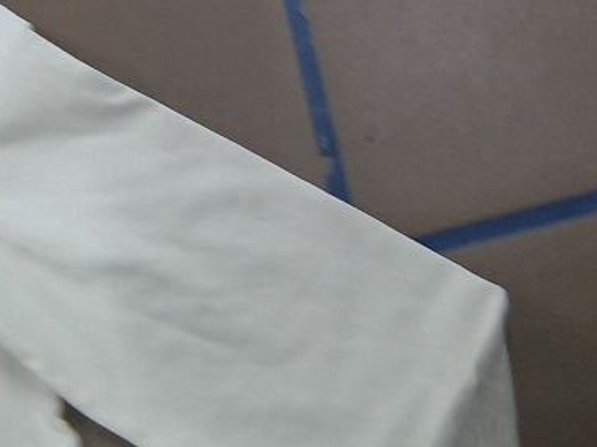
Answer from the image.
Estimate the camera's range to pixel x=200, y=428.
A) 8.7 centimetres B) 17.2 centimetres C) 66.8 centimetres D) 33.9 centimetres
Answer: D) 33.9 centimetres
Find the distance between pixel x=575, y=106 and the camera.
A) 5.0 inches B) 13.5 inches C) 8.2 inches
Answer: B) 13.5 inches
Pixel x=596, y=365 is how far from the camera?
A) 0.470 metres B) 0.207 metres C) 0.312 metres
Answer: C) 0.312 metres
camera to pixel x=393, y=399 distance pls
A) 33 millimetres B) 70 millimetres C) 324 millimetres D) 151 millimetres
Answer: C) 324 millimetres
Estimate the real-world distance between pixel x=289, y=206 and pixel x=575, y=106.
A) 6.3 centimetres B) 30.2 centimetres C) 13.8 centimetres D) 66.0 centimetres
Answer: C) 13.8 centimetres
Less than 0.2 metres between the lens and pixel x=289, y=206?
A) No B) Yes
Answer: A) No
